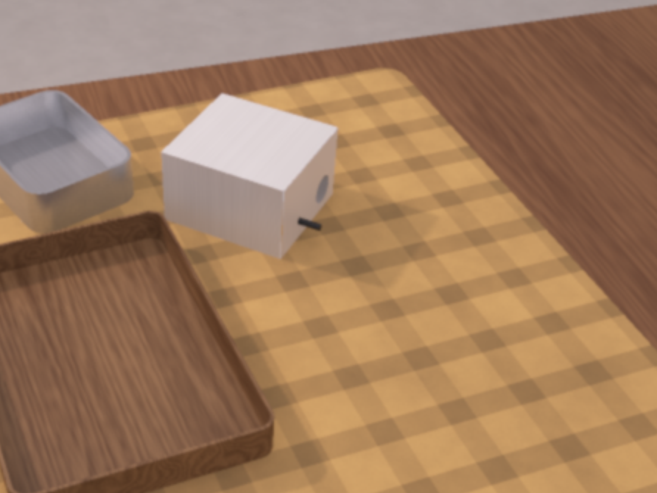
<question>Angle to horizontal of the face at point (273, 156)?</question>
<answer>Approximately 0°</answer>
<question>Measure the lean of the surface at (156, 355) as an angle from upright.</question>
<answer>Approximately 90°</answer>
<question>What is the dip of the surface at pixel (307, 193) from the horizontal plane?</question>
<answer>Approximately 90°</answer>
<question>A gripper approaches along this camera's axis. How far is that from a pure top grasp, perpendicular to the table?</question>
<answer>Approximately 51°</answer>
